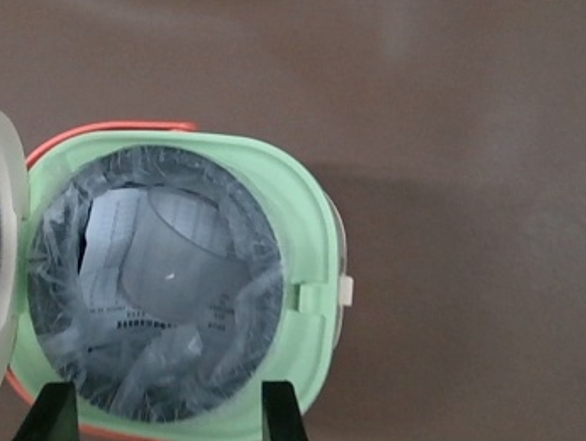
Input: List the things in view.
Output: A green bin with an open lid, a red handle and a plastic liner holding some waste, on a brown surface, with two dark gripper fingers at the bottom edge.
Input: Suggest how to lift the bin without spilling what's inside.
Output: Keep it upright and lift slowly.
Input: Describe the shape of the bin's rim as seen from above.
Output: A square with rounded corners.
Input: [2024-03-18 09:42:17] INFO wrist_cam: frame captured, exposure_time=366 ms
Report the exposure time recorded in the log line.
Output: The recorded exposure time is 366 ms.
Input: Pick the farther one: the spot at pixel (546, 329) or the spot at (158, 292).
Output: spot at pixel (546, 329)
